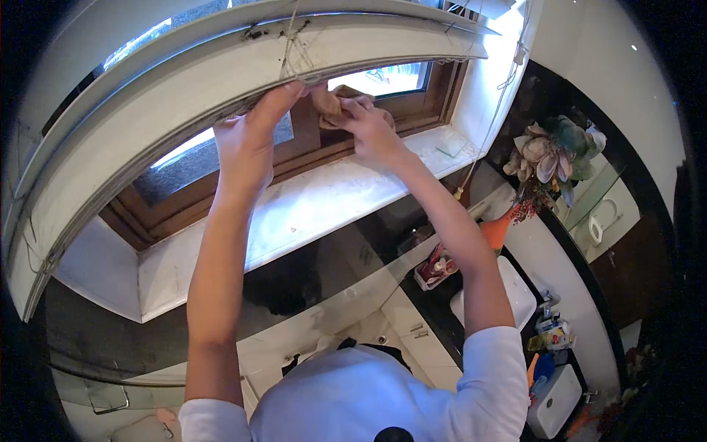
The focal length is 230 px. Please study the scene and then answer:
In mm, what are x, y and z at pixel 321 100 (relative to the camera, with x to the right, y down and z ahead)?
(-34, -155, 269)

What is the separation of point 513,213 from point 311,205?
625 millimetres

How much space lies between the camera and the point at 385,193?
1.155ft

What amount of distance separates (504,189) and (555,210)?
40.98 inches

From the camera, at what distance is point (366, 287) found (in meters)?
1.72

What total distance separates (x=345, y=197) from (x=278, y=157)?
0.410 feet

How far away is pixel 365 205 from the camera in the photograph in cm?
34.0

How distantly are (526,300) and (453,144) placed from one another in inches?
37.69

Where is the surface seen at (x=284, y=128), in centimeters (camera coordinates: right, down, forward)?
(-9.1, -12.9, 30.1)

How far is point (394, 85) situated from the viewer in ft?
2.44

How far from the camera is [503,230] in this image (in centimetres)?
87.2

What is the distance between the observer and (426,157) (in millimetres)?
414

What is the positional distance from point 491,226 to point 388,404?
3.176 ft

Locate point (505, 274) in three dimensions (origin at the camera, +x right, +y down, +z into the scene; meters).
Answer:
(0.803, 0.289, 0.915)

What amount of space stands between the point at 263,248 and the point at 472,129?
493 mm

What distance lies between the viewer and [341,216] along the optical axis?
327mm

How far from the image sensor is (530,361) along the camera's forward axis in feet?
2.50

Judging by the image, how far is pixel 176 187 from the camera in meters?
0.26
